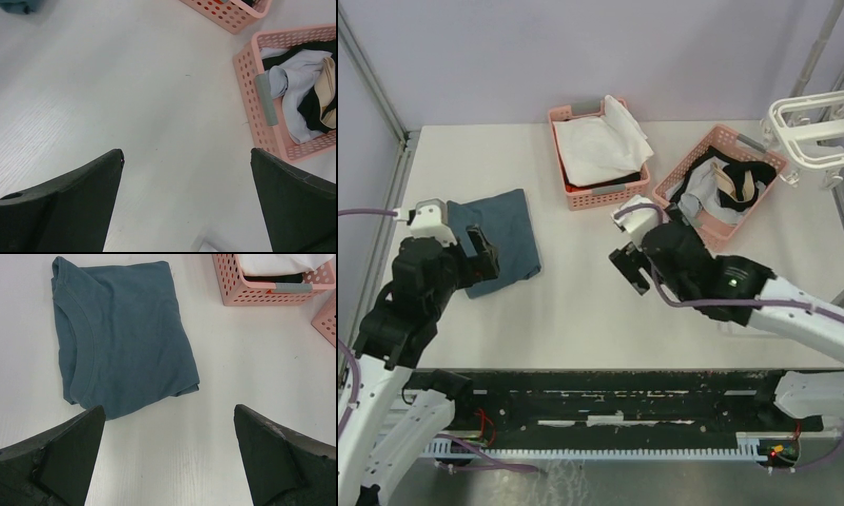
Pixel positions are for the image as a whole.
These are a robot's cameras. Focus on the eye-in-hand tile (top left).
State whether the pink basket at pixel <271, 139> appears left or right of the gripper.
right
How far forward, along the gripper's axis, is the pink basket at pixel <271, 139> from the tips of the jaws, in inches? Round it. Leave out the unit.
5
